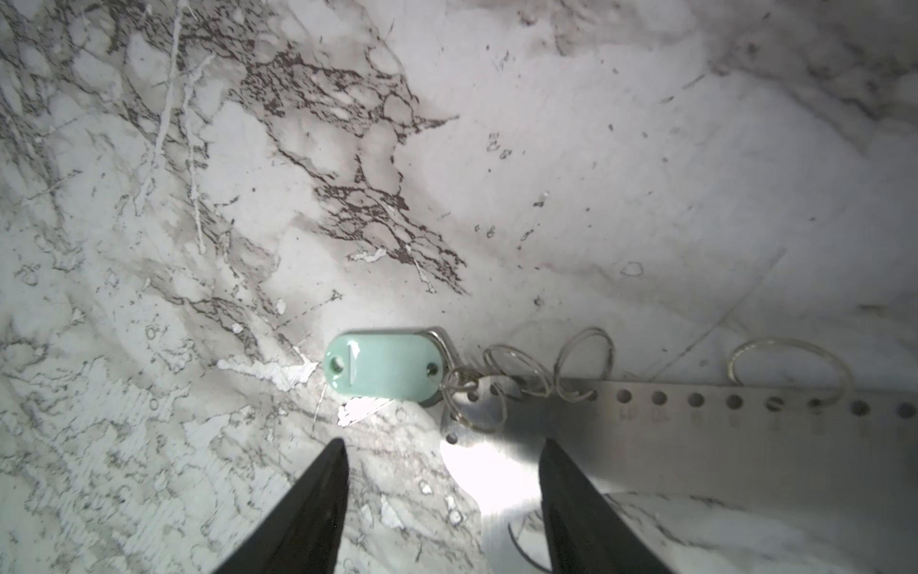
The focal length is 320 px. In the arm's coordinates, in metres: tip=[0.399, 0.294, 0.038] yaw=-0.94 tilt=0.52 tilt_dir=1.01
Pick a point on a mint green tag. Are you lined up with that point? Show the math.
Mint green tag: at (387, 365)
Going straight down, the gripper lands at: (455, 423)
Gap right in the picture ~ -0.025 m
Gap up in the picture ~ 0.018 m
Picture right, in the arm's axes = (cos(yaw), sin(yaw)) = (cos(-0.94), sin(-0.94)) = (0.590, -0.808)
Picture up, in the arm's axes = (-sin(yaw), cos(yaw)) = (0.808, 0.590)
Move = gap right * picture right + gap up * picture up = -0.025 * (0.590, -0.808) + 0.018 * (0.808, 0.590) = (0.000, 0.031) m
Target = tip + move = (0.399, 0.294) + (0.000, 0.031) = (0.399, 0.325) m
Distance to move = sqrt(0.000**2 + 0.031**2) = 0.031 m
Lined up (within 0.02 m)? 0.031 >= 0.02, so no
